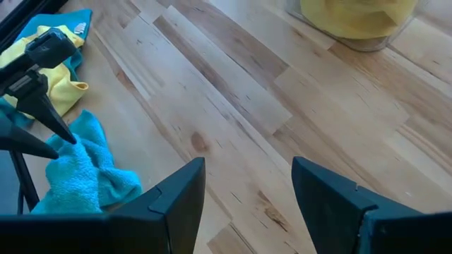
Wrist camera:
I need the offset from my fingertips to the teal towel at (90,185) along my own left/right, up/down and forward/back axes. (Unit: centimetres)

left: 17.4cm; down: 10.0cm; forward: 12.7cm

Estimate how far the yellow towel at (352,18) sits to the left or right of the gripper tips. (Unit: centimetres)

right: 13.1cm

How deep is the yellow towel at (352,18) relative to the fingertips, in the gripper's pointing direction, in centimetres?

19.9cm

